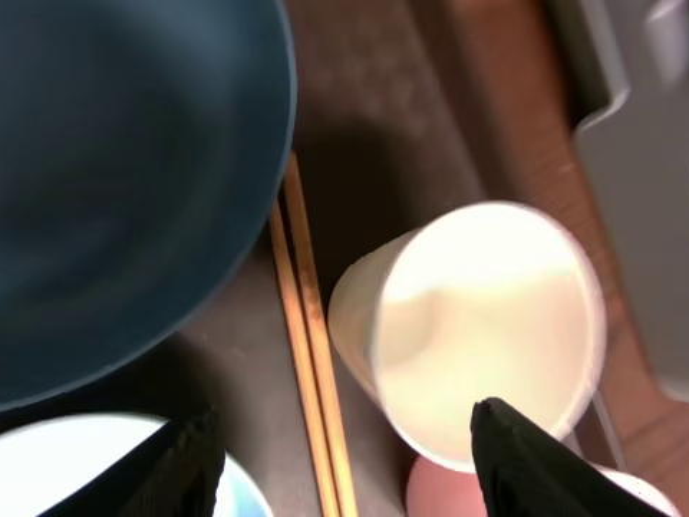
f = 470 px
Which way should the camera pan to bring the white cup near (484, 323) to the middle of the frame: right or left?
Right.
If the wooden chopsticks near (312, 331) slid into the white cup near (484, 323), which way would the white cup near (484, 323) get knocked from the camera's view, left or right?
Right.
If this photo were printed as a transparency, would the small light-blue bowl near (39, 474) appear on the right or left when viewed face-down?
Right.
